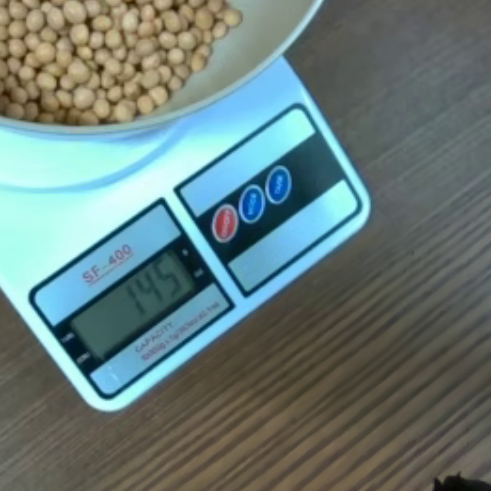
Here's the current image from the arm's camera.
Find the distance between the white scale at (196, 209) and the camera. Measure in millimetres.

about 253 mm

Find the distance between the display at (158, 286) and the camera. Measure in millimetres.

about 253 mm

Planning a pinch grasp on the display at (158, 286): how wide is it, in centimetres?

about 2.1 cm

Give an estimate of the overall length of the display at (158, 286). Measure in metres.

about 0.051 m

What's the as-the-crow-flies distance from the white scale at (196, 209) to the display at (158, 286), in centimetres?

about 3.5 cm

